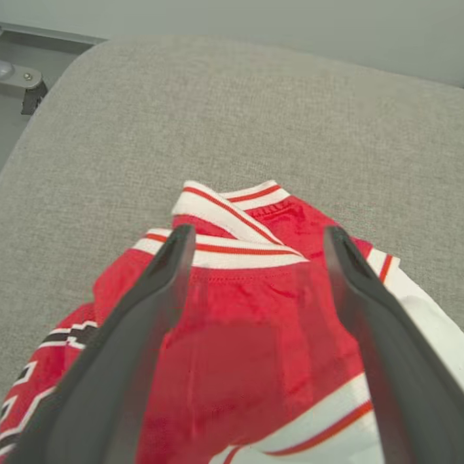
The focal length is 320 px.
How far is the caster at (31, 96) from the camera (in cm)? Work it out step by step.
Actual span ~ 8.0 cm
Edges: (21, 113), (42, 81)
Apparent span = sqrt((42 - 21)**2 + (113 - 81)**2) = 38 px
Depth = focal length * actual span / apparent span = 320 * 8.0 / 38 = 67.4 cm
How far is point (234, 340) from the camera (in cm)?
13.2
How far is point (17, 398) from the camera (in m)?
0.144
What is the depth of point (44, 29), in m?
0.637
